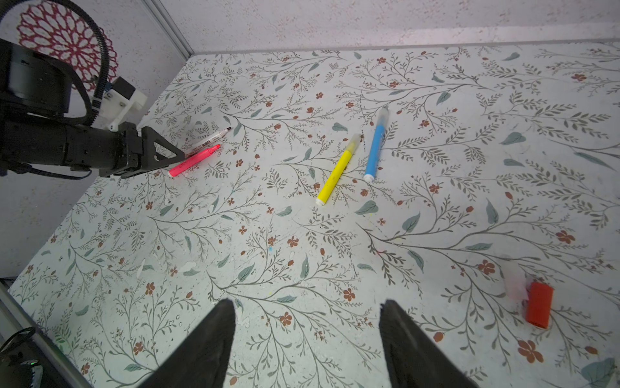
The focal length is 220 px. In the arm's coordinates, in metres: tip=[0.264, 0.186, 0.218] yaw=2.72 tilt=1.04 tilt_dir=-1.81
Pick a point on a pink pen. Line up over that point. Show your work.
Pink pen: pixel (207, 152)
Where the gripper would land: (355, 322)
Offset right in the picture ~ -0.272 m
Offset up in the picture ~ 0.294 m
Picture right, in the arm's axes = (cos(yaw), sin(yaw)) = (cos(2.72), sin(2.72)) = (-0.912, 0.409)
Picture up, in the arm's axes = (-sin(yaw), cos(yaw)) = (-0.409, -0.912)
Move = offset right * picture right + offset up * picture up = -0.272 * (-0.912, 0.409) + 0.294 * (-0.409, -0.912) = (0.128, -0.379) m
Target = tip + move = (0.264, 0.186) + (0.128, -0.379) = (0.392, -0.193) m
Length of the move = sqrt(0.128**2 + (-0.379)**2) = 0.400 m
Lined up before the move (within 0.02 m)? 0.400 >= 0.02, so no
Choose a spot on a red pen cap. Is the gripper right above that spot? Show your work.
Red pen cap: pixel (541, 293)
Where the gripper would land: (355, 322)
Offset right in the picture ~ 0.190 m
Offset up in the picture ~ 0.021 m
Picture right, in the arm's axes = (cos(yaw), sin(yaw)) = (cos(2.72), sin(2.72)) = (-0.912, 0.409)
Picture up, in the arm's axes = (-sin(yaw), cos(yaw)) = (-0.409, -0.912)
Move = offset right * picture right + offset up * picture up = 0.190 * (-0.912, 0.409) + 0.021 * (-0.409, -0.912) = (-0.182, 0.059) m
Target = tip + move = (0.264, 0.186) + (-0.182, 0.059) = (0.082, 0.245) m
Length of the move = sqrt((-0.182)**2 + 0.059**2) = 0.191 m
Lined up (within 0.02 m)? 0.191 >= 0.02, so no
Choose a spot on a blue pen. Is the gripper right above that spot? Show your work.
Blue pen: pixel (382, 122)
Where the gripper would land: (355, 322)
Offset right in the picture ~ 0.081 m
Offset up in the picture ~ 0.281 m
Picture right, in the arm's axes = (cos(yaw), sin(yaw)) = (cos(2.72), sin(2.72)) = (-0.912, 0.409)
Picture up, in the arm's axes = (-sin(yaw), cos(yaw)) = (-0.409, -0.912)
Move = offset right * picture right + offset up * picture up = 0.081 * (-0.912, 0.409) + 0.281 * (-0.409, -0.912) = (-0.189, -0.223) m
Target = tip + move = (0.264, 0.186) + (-0.189, -0.223) = (0.075, -0.037) m
Length of the move = sqrt((-0.189)**2 + (-0.223)**2) = 0.292 m
Lined up (within 0.02 m)? 0.292 >= 0.02, so no
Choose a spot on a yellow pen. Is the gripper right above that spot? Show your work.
Yellow pen: pixel (324, 196)
Where the gripper would land: (355, 322)
Offset right in the picture ~ -0.027 m
Offset up in the picture ~ 0.159 m
Picture right, in the arm's axes = (cos(yaw), sin(yaw)) = (cos(2.72), sin(2.72)) = (-0.912, 0.409)
Picture up, in the arm's axes = (-sin(yaw), cos(yaw)) = (-0.409, -0.912)
Move = offset right * picture right + offset up * picture up = -0.027 * (-0.912, 0.409) + 0.159 * (-0.409, -0.912) = (-0.040, -0.156) m
Target = tip + move = (0.264, 0.186) + (-0.040, -0.156) = (0.224, 0.030) m
Length of the move = sqrt((-0.040)**2 + (-0.156)**2) = 0.161 m
Lined up (within 0.02 m)? 0.161 >= 0.02, so no
